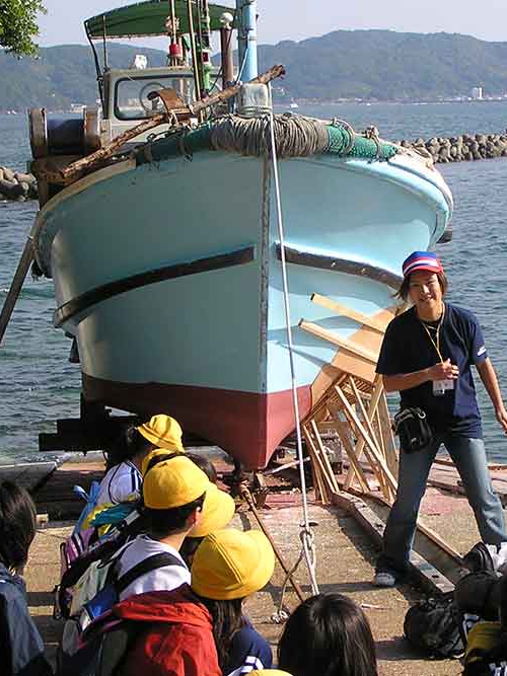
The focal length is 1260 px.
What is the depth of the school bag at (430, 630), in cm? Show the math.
Opposite edges: (435, 595), (435, 659)
Real size ≈ 26.4 cm
Size in the image = 659 - 595 = 64 px
Distance = focal length × real size / size in the image = 1260 × 26.4 / 64 = 519.8 cm
